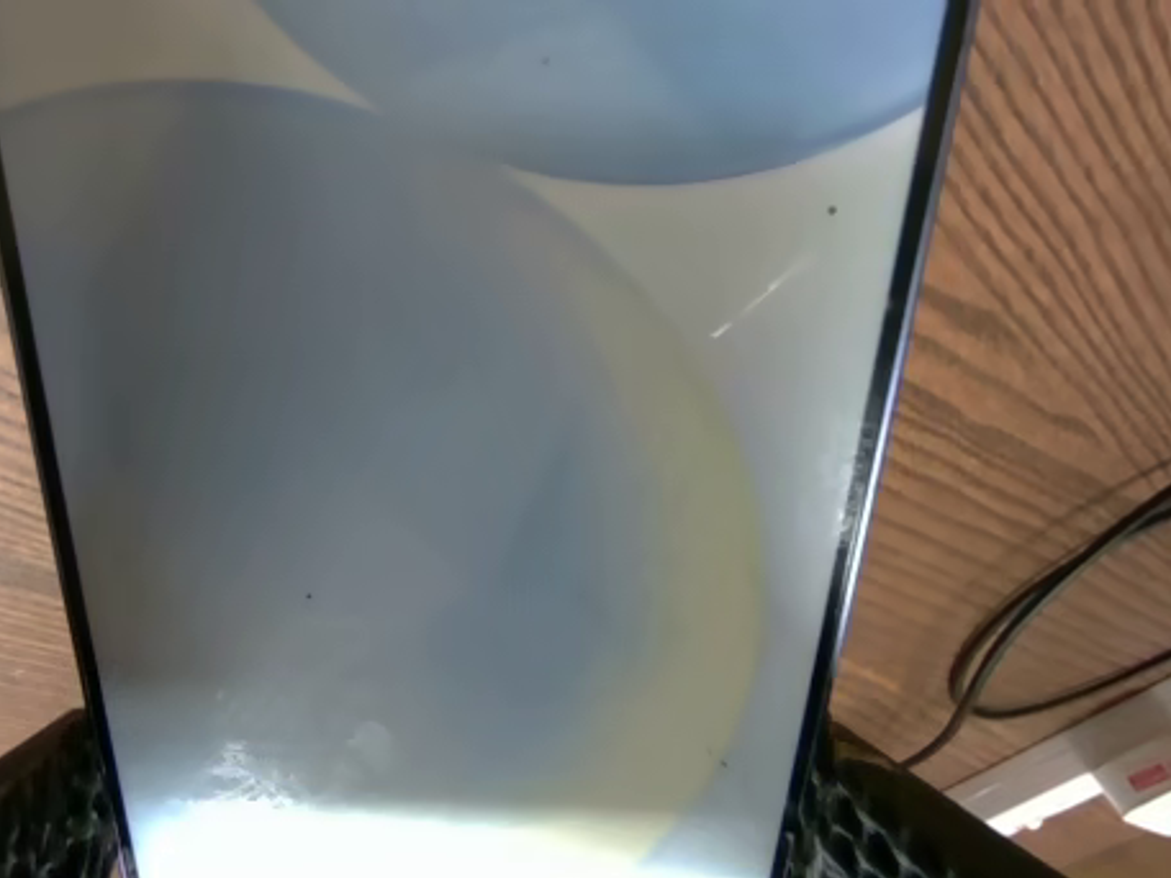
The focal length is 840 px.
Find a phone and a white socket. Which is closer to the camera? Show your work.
Phone: pixel (468, 463), depth ≈ 7.5 cm
White socket: pixel (1162, 761), depth ≈ 42.1 cm
Compare the depths: 7.5 < 42.1
Answer: phone
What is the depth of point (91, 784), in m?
0.082
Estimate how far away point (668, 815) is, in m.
0.087
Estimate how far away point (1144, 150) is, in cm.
18.3
